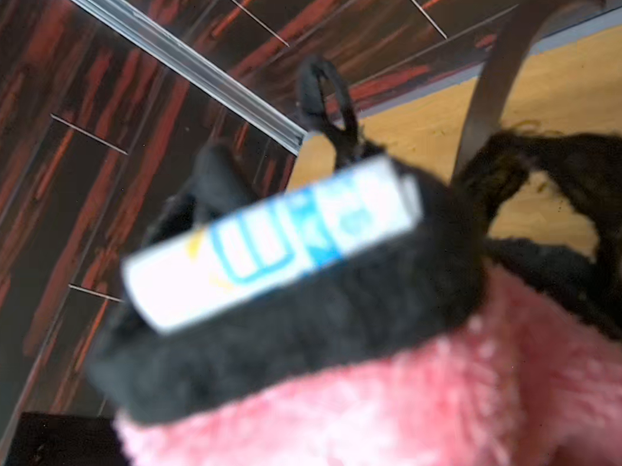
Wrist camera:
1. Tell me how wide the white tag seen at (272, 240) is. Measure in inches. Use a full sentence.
The estimated width of the white tag seen at (272, 240) is 0.4 in.
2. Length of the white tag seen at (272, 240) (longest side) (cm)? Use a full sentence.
The longest side of the white tag seen at (272, 240) is approximately 3.9 cm.
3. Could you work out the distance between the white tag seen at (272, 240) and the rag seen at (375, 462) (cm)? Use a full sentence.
The actual distance between the white tag seen at (272, 240) and the rag seen at (375, 462) is close to 2.7 cm.
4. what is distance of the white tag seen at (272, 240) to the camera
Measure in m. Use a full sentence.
The estimated depth of the white tag seen at (272, 240) from the camera is 0.049 m.
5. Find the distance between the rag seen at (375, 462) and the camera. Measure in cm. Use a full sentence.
From the lens, the rag seen at (375, 462) is about 4.5 cm away.
